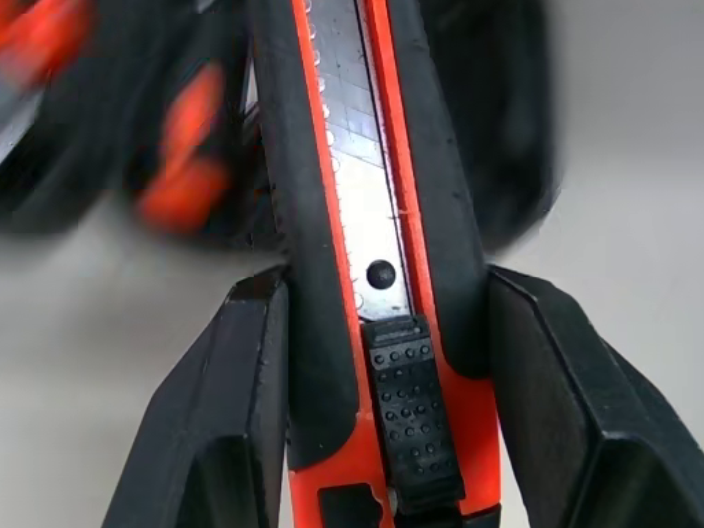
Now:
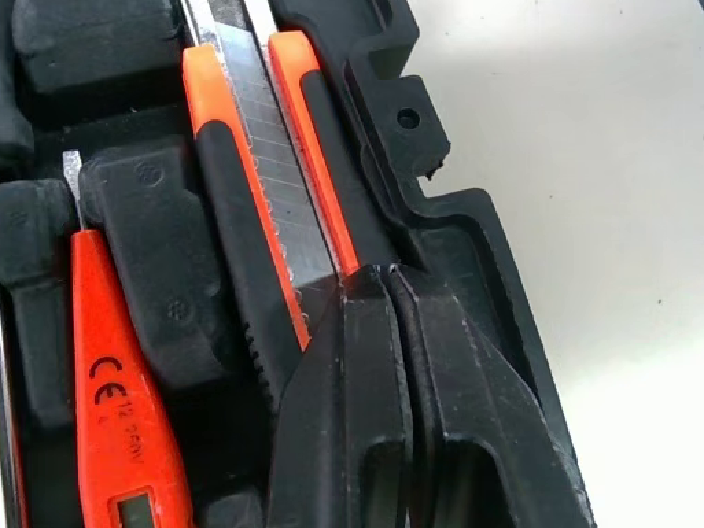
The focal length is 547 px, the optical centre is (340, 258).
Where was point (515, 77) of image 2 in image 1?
out of view
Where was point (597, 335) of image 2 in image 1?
[606, 105]
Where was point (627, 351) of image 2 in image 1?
[622, 119]
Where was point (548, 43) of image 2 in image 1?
out of view
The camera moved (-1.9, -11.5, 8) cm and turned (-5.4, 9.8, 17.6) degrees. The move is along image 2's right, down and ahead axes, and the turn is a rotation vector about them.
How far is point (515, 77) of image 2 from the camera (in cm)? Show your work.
In image 1: out of view, so can't triangulate
Depth by eye ≈ 14.2 cm
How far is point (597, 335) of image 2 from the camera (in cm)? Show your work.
In image 1: (606, 105)
Lens distortion: small
Without the rotation = (606, 105) rotated by (5.4, -9.8, -17.6) degrees = (443, 0)
Disparity in y = 0 − 335 = -335 px
Pixels from centre = 0 − 258 = -258 px
Depth = (focal length × move down − pixels from centre × move ahead) / disparity = (547 × (-11.5) − (-258) × 8) / (-335) = (-6290.5 − (-2064)) / (-335) = -4226.5 / (-335) = 12.6 cm
